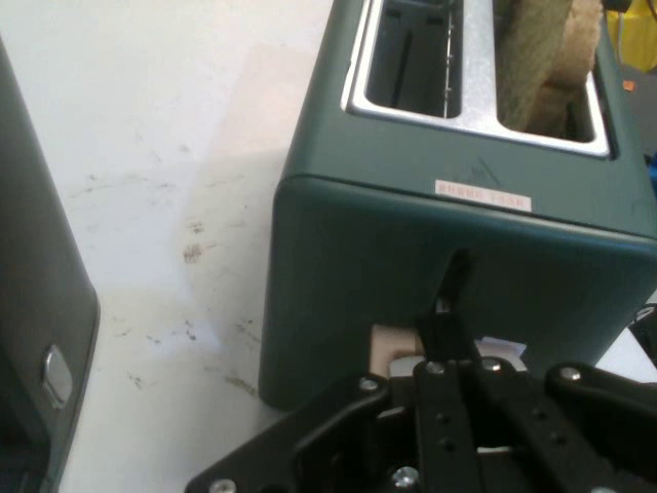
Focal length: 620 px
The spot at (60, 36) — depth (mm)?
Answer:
489 millimetres.
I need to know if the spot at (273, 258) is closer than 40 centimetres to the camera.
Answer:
Yes.
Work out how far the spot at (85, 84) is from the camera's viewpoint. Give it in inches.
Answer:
17.9 inches.
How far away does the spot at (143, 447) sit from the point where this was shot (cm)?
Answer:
28.6 centimetres.
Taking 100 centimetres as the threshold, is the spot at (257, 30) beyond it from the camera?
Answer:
No.
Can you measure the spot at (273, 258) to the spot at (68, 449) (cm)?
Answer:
14.4 centimetres.
